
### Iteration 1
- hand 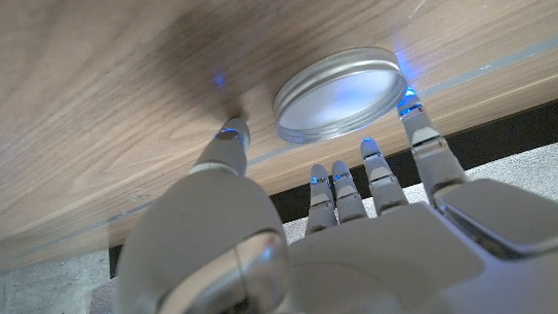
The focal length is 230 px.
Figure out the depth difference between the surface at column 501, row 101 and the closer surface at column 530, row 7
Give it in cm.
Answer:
13.9 centimetres
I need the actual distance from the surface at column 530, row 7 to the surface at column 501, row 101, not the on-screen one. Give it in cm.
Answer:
19.0 centimetres

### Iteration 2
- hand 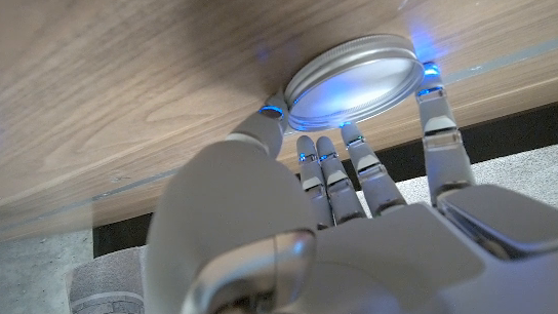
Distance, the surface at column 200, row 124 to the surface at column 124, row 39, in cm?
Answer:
6.5 centimetres
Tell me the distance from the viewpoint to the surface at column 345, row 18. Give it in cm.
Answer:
7.9 centimetres
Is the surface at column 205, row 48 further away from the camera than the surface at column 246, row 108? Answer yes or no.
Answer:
no
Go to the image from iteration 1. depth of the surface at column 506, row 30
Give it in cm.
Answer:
12.2 centimetres
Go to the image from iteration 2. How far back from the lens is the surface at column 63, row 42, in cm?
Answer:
7.3 centimetres

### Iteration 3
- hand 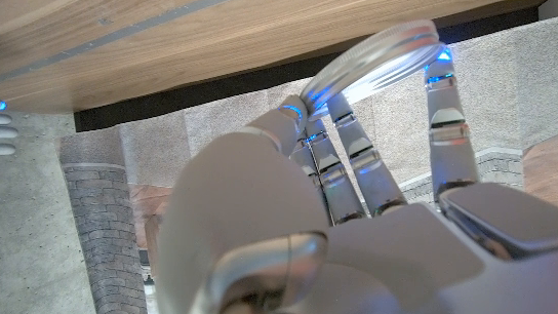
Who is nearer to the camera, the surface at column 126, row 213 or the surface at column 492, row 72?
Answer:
the surface at column 492, row 72
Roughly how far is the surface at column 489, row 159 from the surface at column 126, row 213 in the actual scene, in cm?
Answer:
89.7 centimetres
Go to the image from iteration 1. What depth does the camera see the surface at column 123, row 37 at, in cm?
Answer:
8.1 centimetres
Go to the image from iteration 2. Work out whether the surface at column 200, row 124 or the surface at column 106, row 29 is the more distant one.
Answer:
the surface at column 200, row 124

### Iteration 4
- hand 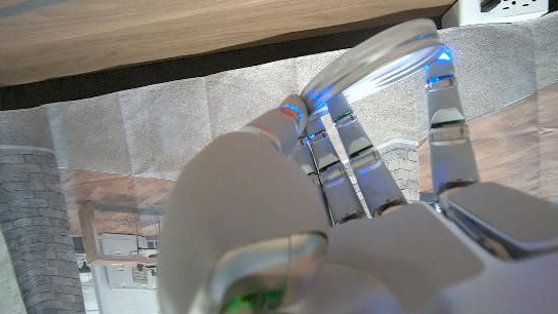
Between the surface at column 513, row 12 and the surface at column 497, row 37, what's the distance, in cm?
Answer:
4.0 centimetres

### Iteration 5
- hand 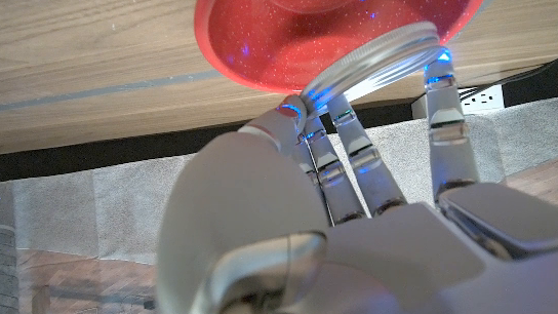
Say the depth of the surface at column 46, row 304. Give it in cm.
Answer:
58.3 centimetres
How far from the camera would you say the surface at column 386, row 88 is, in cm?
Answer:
39.5 centimetres
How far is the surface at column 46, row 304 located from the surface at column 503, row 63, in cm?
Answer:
104.0 centimetres
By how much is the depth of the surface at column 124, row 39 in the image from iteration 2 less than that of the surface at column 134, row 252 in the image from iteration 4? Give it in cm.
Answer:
55.6 centimetres
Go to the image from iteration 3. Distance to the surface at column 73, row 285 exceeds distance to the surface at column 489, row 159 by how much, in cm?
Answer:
44.9 centimetres
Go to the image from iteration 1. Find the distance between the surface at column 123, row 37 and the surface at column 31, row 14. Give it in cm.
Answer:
2.1 centimetres
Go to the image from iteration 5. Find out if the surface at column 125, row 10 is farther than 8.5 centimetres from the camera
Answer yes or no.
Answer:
yes
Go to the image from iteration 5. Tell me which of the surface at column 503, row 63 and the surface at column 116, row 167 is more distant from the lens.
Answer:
the surface at column 116, row 167
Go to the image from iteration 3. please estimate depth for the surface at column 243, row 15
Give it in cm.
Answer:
35.6 centimetres
